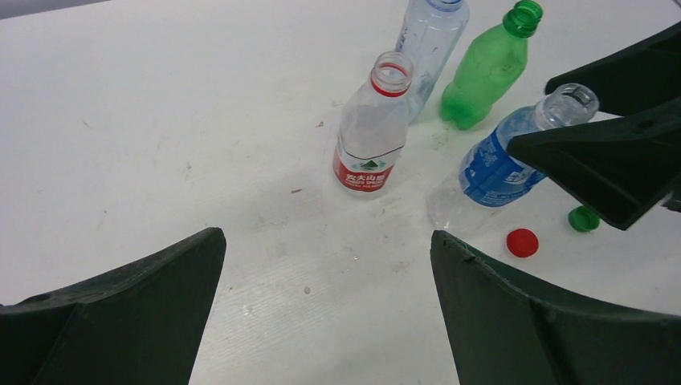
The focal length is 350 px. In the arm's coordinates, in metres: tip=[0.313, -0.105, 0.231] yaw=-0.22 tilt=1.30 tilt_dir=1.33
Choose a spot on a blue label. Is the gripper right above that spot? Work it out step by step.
Blue label: pixel (495, 180)
Going straight down, the gripper lands at: (311, 300)
Error right in the image ≈ 0.134 m
Error up in the image ≈ 0.077 m
Image right, in the arm's axes = (cos(yaw), sin(yaw)) = (cos(-0.22), sin(-0.22)) = (0.976, -0.218)
Image up, in the arm's axes = (-sin(yaw), cos(yaw)) = (0.218, 0.976)
Move = error right × image right + error up × image up = 0.134 × (0.976, -0.218) + 0.077 × (0.218, 0.976) = (0.148, 0.046) m
Goal = tip + move = (0.313, -0.105) + (0.148, 0.046) = (0.461, -0.059) m
Distance to move = √(0.148² + 0.046²) = 0.155 m
Lined up (within 0.02 m)? 0.155 ≥ 0.02, so no
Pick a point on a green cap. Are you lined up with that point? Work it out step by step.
Green cap: pixel (585, 220)
Going straight down, the gripper lands at: (311, 300)
Error right in the image ≈ 0.316 m
Error up in the image ≈ 0.096 m
Image right, in the arm's axes = (cos(yaw), sin(yaw)) = (cos(-0.22), sin(-0.22)) = (0.976, -0.218)
Image up, in the arm's axes = (-sin(yaw), cos(yaw)) = (0.218, 0.976)
Move = error right × image right + error up × image up = 0.316 × (0.976, -0.218) + 0.096 × (0.218, 0.976) = (0.329, 0.025) m
Goal = tip + move = (0.313, -0.105) + (0.329, 0.025) = (0.642, -0.080) m
Distance to move = √(0.329² + 0.025²) = 0.330 m
Lined up (within 0.02 m)? 0.330 ≥ 0.02, so no
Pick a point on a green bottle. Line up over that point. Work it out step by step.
Green bottle: pixel (492, 64)
Going straight down, the gripper lands at: (311, 300)
Error right in the image ≈ 0.168 m
Error up in the image ≈ 0.218 m
Image right, in the arm's axes = (cos(yaw), sin(yaw)) = (cos(-0.22), sin(-0.22)) = (0.976, -0.218)
Image up, in the arm's axes = (-sin(yaw), cos(yaw)) = (0.218, 0.976)
Move = error right × image right + error up × image up = 0.168 × (0.976, -0.218) + 0.218 × (0.218, 0.976) = (0.211, 0.176) m
Goal = tip + move = (0.313, -0.105) + (0.211, 0.176) = (0.524, 0.071) m
Distance to move = √(0.211² + 0.176²) = 0.275 m
Lined up already (within 0.02 m)? 0.275 ≥ 0.02, so no
